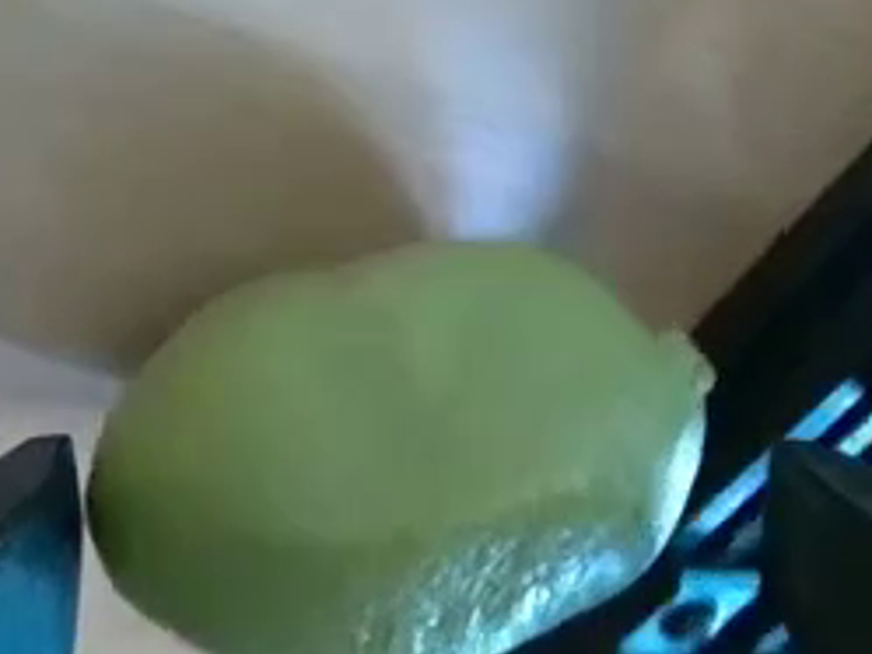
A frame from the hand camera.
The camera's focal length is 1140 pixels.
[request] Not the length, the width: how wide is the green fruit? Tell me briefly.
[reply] About 5.9 cm across.
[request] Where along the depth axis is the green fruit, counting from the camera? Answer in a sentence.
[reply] I'd estimate 10.7 cm.
